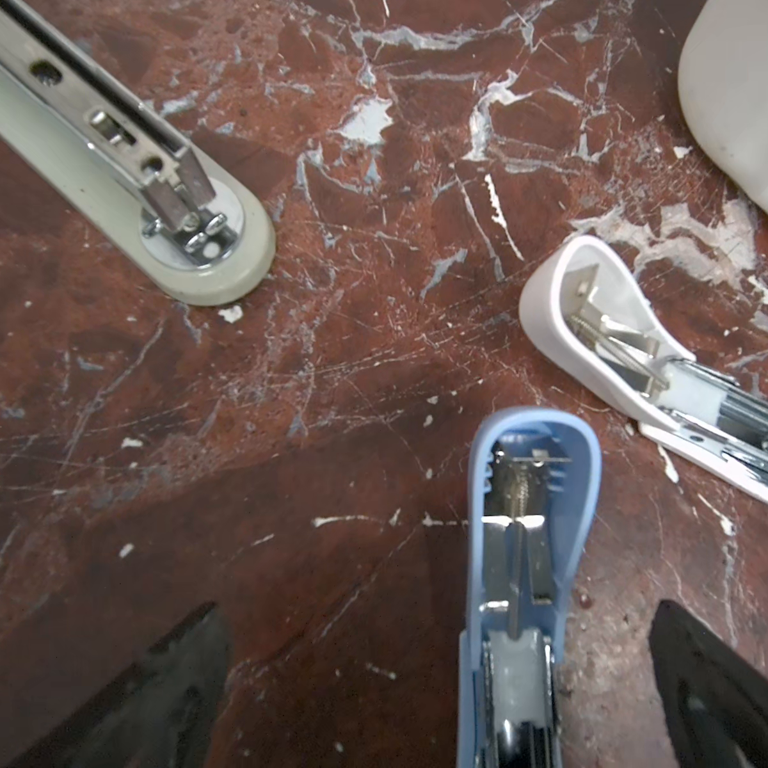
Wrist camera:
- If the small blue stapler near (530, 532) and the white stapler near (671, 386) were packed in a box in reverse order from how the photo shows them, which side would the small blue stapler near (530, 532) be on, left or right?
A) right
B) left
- A
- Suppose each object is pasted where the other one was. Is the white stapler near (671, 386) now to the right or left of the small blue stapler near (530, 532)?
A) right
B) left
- B
